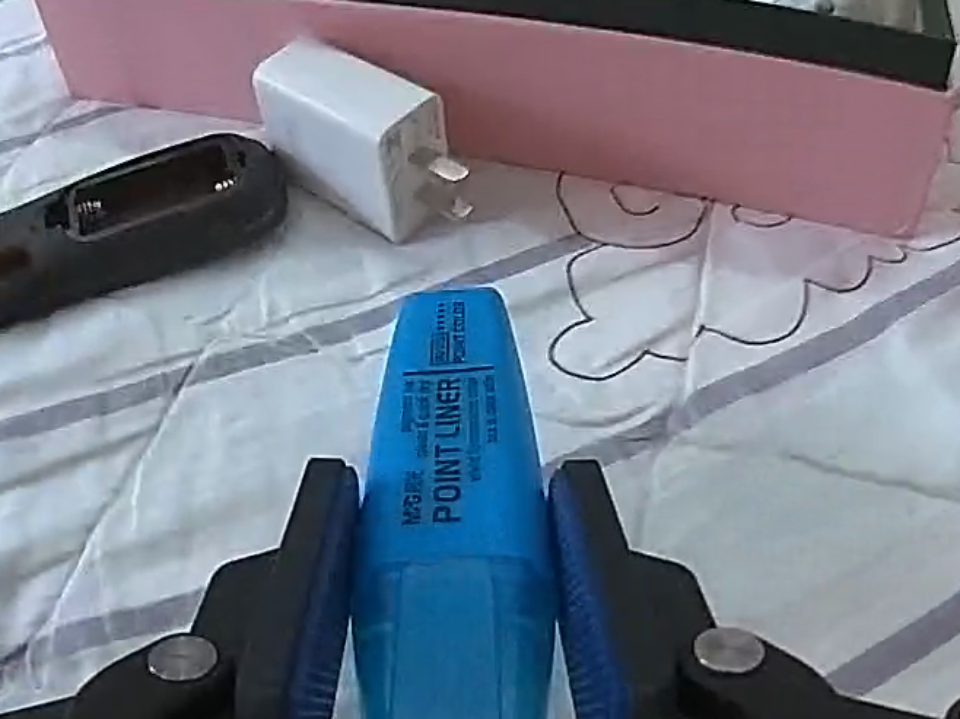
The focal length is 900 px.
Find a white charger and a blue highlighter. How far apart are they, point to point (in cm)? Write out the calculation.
White charger: pixel (362, 136), depth ≈ 21.3 cm
Blue highlighter: pixel (451, 589), depth ≈ 10.1 cm
Gap across the image ≈ 7.1 cm
Depth gap = 21.3 - 10.1 = 11.2 cm
Total distance = √(gap across the image² + depth gap²) = √(7.1² + 11.2²) = 13.3 cm
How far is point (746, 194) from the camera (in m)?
0.23
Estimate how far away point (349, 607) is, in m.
0.10
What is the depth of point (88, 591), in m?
0.16
